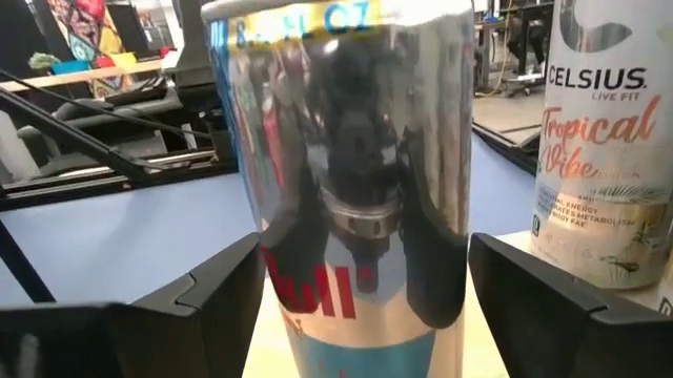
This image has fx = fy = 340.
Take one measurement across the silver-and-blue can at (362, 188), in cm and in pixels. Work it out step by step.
Actual size ≈ 5.2 cm
Opposite edges: (247, 188), (468, 188)
Size in pixels = 468 − 247 = 221 px
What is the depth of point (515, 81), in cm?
342.6
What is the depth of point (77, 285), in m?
0.312
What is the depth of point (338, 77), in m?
0.060
